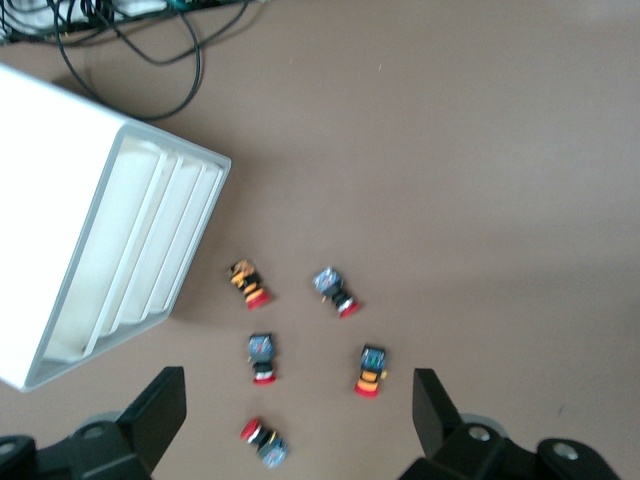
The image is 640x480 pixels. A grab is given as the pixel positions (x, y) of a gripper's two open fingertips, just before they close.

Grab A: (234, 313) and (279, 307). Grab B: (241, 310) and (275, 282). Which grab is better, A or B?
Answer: B

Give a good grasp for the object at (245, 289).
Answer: [[228, 283], [274, 283]]

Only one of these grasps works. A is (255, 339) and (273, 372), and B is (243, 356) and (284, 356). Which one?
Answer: B

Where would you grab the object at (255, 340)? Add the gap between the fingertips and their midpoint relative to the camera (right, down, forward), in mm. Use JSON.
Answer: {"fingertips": [[247, 357], [280, 356]], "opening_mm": 56, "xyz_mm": [-97, 186, 640]}

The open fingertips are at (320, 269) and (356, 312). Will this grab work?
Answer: Yes

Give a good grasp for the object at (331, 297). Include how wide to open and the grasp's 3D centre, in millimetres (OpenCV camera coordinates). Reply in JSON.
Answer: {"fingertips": [[324, 301], [350, 283]], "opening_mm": 51, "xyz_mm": [22, 76, 617]}

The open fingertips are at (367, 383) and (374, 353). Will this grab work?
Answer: No

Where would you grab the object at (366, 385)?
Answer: [[355, 365], [387, 372]]

